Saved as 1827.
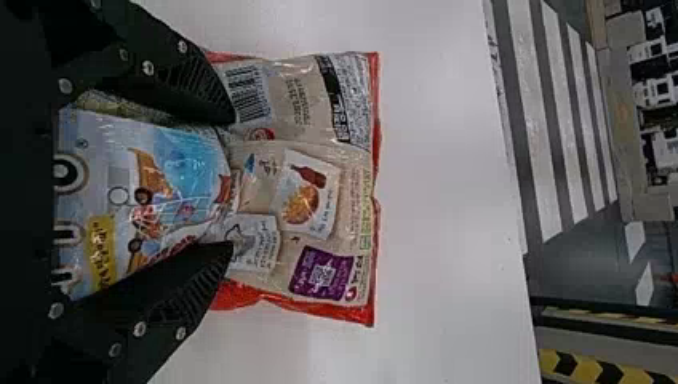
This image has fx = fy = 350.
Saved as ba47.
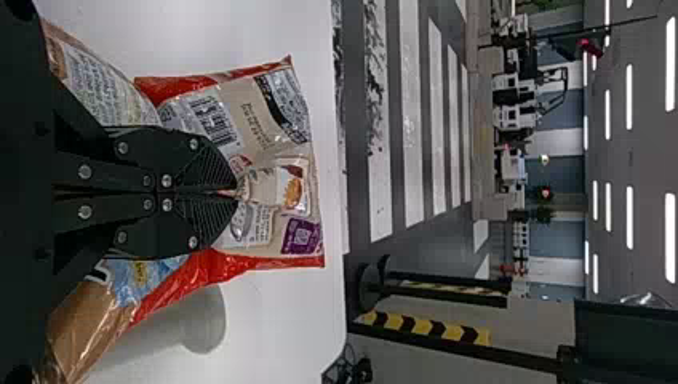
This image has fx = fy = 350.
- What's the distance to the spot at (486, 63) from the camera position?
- 6.14 metres
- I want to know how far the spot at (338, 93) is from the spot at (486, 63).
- 5.07 metres
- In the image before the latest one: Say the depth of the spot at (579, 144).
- 3.31 metres
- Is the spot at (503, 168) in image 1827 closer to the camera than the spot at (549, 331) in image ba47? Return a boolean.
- true
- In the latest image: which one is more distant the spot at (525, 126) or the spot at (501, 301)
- the spot at (525, 126)
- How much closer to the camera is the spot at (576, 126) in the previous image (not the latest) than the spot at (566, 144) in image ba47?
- 9.36 metres
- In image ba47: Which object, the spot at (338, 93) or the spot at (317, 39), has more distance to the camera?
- the spot at (338, 93)
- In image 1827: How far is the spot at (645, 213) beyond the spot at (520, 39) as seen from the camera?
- 2.40 metres
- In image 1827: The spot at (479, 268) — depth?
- 0.36 metres
